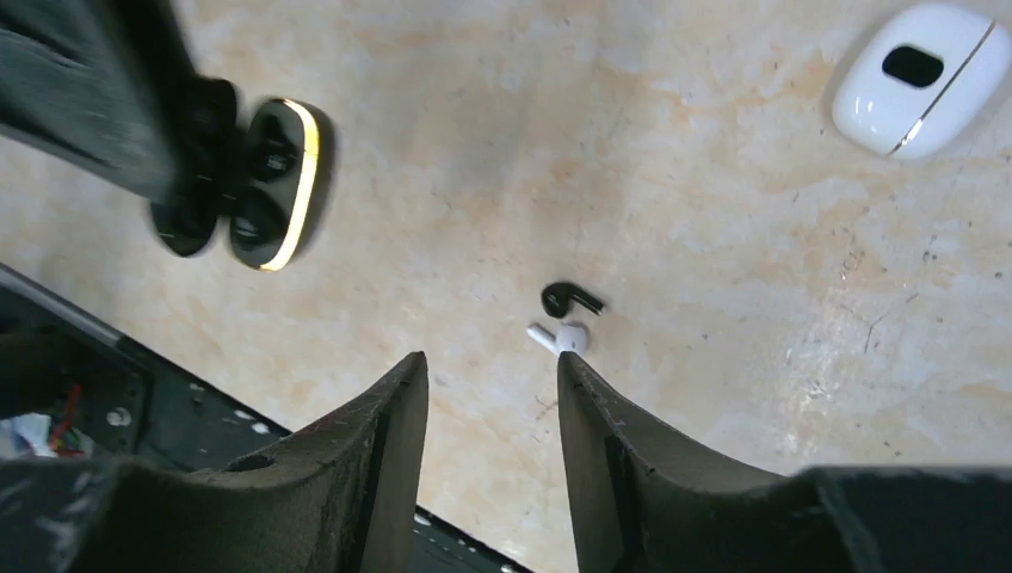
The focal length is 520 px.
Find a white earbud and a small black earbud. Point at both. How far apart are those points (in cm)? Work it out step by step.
White earbud: at (571, 333), depth ~ 25.4 cm
Small black earbud: at (560, 293), depth ~ 25.7 cm
Difference in the image plane ~ 2.1 cm
Depth difference = 25.7 - 25.4 = 0.3 cm
Total distance = sqrt(difference in the image plane**2 + depth difference**2) = sqrt(2.1**2 + 0.3**2) = 2.1 cm
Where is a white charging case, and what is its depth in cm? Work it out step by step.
Pixel: (921, 80)
Opposite edges: (872, 40), (971, 117)
Apparent size = sqrt((971 - 872)**2 + (117 - 40)**2) = 125 px
Physical size ~ 4.5 cm
Distance from the camera = focal length * physical size / apparent size = 520 * 4.5 / 125 = 18.7 cm
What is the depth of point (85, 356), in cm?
38.4
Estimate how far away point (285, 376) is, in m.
0.332
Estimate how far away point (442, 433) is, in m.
0.295
